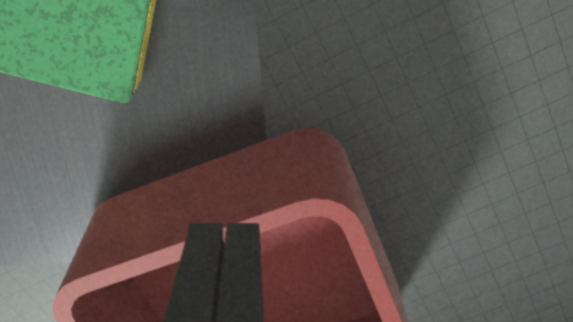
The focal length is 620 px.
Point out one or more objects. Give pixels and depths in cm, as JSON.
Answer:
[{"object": "bin", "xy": [298, 261], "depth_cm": 31.5}, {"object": "sponge", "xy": [31, 11], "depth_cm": 23.2}]

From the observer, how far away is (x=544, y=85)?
0.28 meters

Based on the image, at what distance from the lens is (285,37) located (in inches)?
10.42

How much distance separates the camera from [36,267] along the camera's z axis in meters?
0.32

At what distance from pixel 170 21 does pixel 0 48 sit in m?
0.07

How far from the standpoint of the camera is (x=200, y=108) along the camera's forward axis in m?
0.28

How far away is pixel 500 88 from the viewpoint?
10.94 inches

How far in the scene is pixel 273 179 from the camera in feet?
0.82

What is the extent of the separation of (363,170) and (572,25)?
109 millimetres

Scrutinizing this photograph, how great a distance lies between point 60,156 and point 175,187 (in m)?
0.06

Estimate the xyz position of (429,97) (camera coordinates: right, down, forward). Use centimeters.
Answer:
(6.4, -2.8, 27.9)

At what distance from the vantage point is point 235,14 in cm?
25.9

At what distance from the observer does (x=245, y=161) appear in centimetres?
27.6

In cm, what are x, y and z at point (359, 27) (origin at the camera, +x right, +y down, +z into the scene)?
(3.1, -5.6, 26.3)
